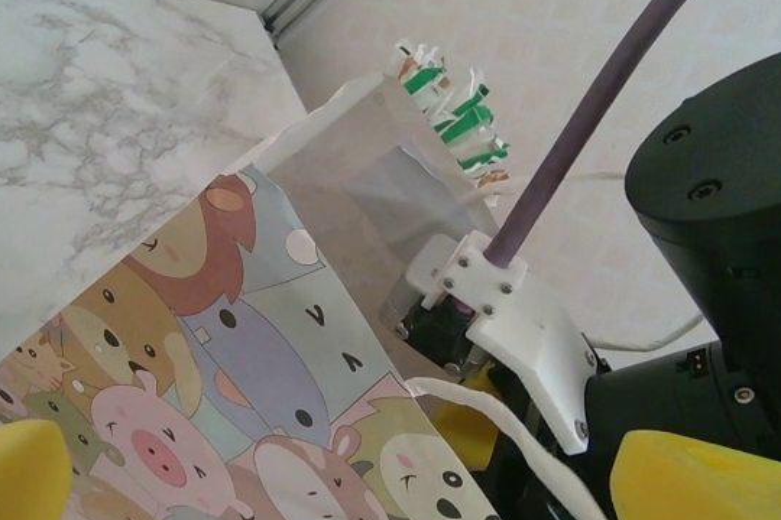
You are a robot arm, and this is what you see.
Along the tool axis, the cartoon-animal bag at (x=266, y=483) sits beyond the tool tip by 67 millimetres.
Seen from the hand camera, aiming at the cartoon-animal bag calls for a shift down.
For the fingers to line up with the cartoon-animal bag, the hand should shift 26 millimetres to the left.
